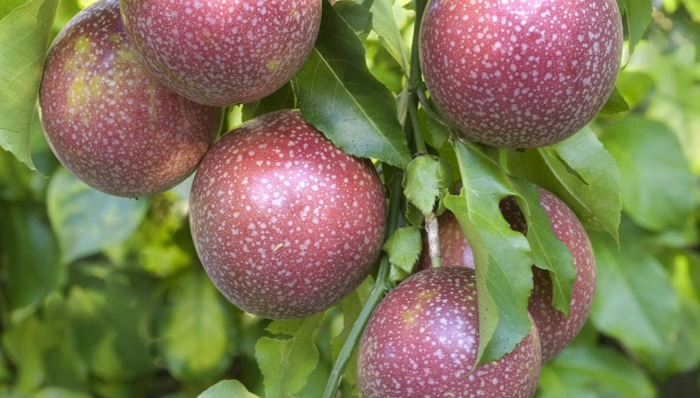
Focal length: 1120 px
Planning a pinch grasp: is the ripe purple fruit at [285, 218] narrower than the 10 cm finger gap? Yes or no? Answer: yes
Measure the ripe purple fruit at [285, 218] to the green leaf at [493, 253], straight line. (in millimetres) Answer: 59 mm
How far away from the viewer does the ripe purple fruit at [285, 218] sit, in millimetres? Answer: 310 mm
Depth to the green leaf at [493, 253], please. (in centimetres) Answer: 29.4 cm
